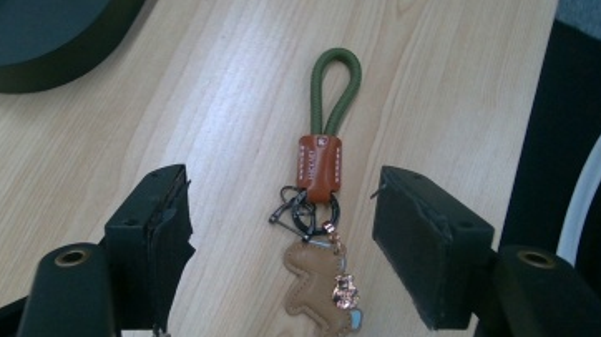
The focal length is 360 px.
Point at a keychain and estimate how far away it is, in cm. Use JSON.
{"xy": [322, 294], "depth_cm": 20.1}
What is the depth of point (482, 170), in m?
0.224
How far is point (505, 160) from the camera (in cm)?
22.5
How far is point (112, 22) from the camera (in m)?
0.223
